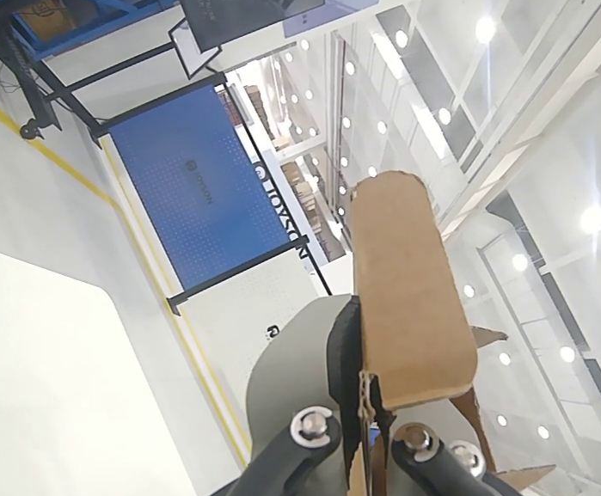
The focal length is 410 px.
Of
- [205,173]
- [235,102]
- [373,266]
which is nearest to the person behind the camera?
[373,266]

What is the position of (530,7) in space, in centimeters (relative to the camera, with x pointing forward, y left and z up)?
(391.9, -212.8, 225.1)

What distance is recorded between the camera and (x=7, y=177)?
2022 mm

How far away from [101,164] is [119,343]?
3.143 metres

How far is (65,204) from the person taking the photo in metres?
2.492

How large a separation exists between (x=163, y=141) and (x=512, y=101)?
11.095 feet

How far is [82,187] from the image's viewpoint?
288.0 centimetres

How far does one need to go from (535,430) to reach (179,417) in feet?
19.495

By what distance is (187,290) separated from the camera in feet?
10.690

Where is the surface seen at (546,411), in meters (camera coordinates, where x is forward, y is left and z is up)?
(5.534, -3.784, -2.453)

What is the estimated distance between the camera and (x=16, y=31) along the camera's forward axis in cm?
266.8

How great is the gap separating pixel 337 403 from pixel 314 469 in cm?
2.5

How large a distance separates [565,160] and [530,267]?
160.4 centimetres

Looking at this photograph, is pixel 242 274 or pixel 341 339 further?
pixel 242 274

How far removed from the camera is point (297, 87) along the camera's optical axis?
21.128 ft

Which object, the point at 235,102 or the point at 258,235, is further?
the point at 235,102

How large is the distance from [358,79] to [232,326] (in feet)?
14.233

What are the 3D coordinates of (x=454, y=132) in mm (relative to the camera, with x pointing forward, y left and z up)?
(5386, -1965, 1482)

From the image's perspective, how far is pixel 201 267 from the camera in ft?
10.987

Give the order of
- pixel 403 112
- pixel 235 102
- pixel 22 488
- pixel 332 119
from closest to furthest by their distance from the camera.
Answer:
pixel 22 488
pixel 235 102
pixel 403 112
pixel 332 119

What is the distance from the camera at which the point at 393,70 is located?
17.954 feet

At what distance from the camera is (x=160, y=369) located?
2483mm

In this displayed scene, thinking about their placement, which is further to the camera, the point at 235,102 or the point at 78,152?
the point at 235,102
